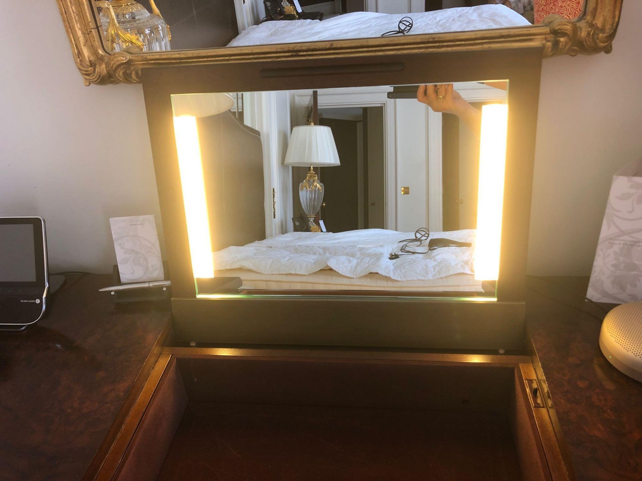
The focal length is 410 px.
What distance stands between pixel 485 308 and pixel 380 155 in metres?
0.29

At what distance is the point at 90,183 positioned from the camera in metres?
0.94

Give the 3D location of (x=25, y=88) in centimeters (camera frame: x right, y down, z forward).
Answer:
(-65, -33, 90)

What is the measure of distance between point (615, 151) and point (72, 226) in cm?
118

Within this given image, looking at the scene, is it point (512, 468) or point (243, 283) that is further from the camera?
point (243, 283)

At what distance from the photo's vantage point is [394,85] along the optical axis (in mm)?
601

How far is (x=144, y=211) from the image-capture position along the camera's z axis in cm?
95

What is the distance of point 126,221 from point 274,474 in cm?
55

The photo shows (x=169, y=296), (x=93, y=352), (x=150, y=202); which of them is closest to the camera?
(x=93, y=352)

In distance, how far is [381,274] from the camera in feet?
2.19

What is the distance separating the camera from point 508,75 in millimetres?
558

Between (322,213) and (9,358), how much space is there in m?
0.55

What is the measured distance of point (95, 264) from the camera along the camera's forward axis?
101 centimetres

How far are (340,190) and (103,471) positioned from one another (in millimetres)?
495

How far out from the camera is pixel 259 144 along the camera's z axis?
0.70 m

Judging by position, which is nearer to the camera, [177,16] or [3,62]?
[177,16]

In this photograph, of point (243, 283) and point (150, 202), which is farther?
point (150, 202)

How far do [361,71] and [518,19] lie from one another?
0.93 feet

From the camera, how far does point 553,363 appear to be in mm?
552

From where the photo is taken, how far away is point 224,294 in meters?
0.69

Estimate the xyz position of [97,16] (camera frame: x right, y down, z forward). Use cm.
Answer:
(-44, -44, 80)

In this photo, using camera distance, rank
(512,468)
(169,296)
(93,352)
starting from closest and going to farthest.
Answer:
1. (512,468)
2. (93,352)
3. (169,296)

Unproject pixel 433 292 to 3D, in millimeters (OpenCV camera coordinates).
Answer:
(180, 84, 661)
